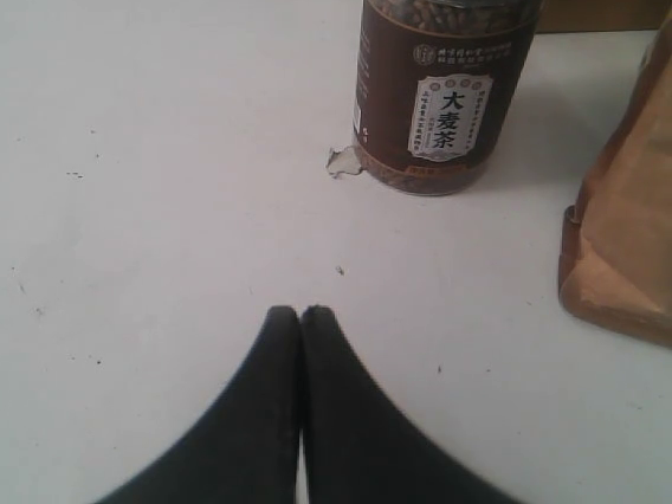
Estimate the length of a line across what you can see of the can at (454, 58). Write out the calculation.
Actual size ≈ 6.9 cm
Edges: (358, 42), (520, 70)
Size in the image = √((520 - 358)² + (70 - 42)²) = 164 px
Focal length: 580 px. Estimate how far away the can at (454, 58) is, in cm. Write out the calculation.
Distance = focal length · actual size / size in the image = 580 · 6.9 / 164 = 24.4 cm
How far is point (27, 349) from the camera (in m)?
0.24
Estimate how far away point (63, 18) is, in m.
0.41
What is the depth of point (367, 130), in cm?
28.4
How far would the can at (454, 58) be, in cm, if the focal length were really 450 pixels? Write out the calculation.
Distance = focal length · actual size / size in the image = 450 · 6.9 / 164 = 18.9 cm
